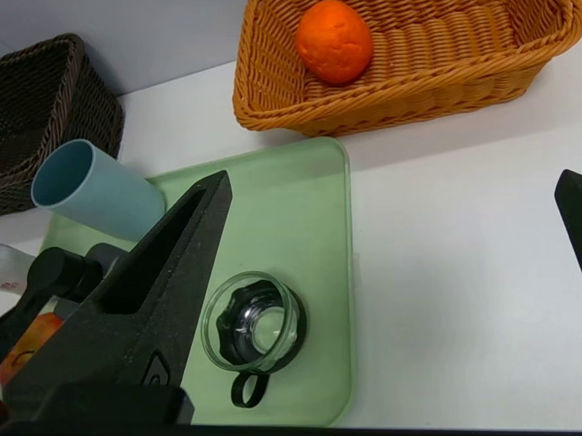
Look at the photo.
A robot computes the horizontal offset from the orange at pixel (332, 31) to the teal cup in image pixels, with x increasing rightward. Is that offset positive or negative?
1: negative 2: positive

1

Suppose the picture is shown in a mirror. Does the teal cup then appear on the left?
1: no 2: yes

1

